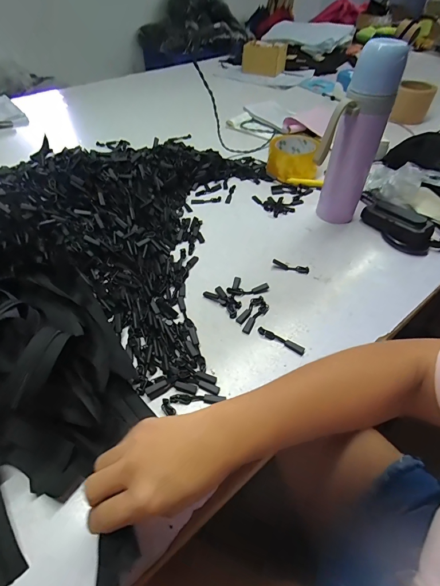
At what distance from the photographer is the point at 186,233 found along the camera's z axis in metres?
0.524

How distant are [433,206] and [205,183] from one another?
420mm

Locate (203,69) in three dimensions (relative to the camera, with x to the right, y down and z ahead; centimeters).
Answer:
(-6.6, -87.4, 124.3)

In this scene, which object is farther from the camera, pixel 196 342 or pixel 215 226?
pixel 215 226

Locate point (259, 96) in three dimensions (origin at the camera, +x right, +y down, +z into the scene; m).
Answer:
(0.135, -0.675, 1.094)

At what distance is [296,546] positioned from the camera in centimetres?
37.1

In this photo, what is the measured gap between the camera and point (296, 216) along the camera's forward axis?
56.3 cm

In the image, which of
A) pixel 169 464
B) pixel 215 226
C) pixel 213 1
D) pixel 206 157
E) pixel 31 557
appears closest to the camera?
pixel 169 464

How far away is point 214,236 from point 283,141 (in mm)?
283

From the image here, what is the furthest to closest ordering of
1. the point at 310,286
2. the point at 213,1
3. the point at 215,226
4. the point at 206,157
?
1. the point at 213,1
2. the point at 206,157
3. the point at 215,226
4. the point at 310,286

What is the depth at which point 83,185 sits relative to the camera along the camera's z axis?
0.492m

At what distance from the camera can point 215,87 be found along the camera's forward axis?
1.183 meters

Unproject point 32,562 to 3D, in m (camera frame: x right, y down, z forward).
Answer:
(-0.147, 0.213, 0.251)

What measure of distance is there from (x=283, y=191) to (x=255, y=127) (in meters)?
0.290

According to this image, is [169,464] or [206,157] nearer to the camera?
[169,464]

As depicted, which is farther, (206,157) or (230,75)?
(230,75)

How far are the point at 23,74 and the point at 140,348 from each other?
2141mm

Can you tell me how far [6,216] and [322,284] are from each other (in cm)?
47.9

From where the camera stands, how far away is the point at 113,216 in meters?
0.492

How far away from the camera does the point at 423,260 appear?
493 mm

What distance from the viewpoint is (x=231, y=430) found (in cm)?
24.6

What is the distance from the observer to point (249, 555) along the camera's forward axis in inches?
14.49

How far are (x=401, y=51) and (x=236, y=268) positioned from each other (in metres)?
0.334
